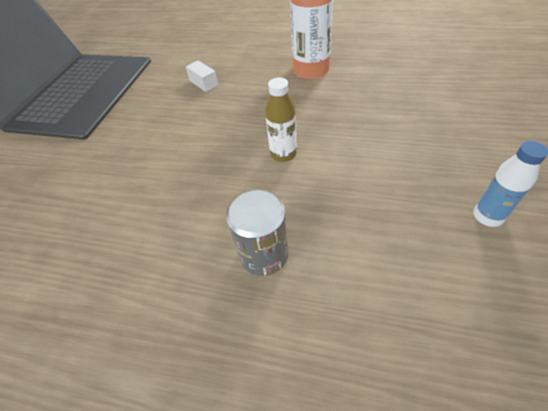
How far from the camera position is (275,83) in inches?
20.89

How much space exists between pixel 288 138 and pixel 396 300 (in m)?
0.312

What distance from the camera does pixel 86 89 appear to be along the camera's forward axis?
0.823 metres

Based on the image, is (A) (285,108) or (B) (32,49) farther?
(B) (32,49)

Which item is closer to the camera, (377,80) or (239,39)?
(377,80)

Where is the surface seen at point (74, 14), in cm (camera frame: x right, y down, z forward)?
(-68.1, -65.4, 115.7)

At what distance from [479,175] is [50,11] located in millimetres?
1435

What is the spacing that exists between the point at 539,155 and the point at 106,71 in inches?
36.46

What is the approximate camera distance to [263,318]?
0.450 m

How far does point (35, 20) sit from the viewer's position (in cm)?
83.8

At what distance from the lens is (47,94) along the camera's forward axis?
821 millimetres

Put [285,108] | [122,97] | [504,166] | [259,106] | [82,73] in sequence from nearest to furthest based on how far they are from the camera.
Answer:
[504,166] → [285,108] → [259,106] → [122,97] → [82,73]

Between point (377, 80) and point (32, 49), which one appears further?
point (32, 49)

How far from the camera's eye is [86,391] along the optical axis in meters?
0.411

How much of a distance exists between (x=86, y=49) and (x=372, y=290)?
103.1 centimetres

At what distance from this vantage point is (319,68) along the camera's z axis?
30.69 inches

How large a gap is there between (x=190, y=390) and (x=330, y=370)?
16.8 centimetres

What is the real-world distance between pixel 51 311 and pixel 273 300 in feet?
1.037

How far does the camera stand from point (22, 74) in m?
0.800

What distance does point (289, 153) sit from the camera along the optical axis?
2.025ft

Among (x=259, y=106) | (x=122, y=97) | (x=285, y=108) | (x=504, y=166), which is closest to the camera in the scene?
(x=504, y=166)

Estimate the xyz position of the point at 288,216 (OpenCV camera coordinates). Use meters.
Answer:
(0.024, 0.017, 0.551)

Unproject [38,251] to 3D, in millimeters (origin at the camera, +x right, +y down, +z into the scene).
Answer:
(-380, 74, 548)
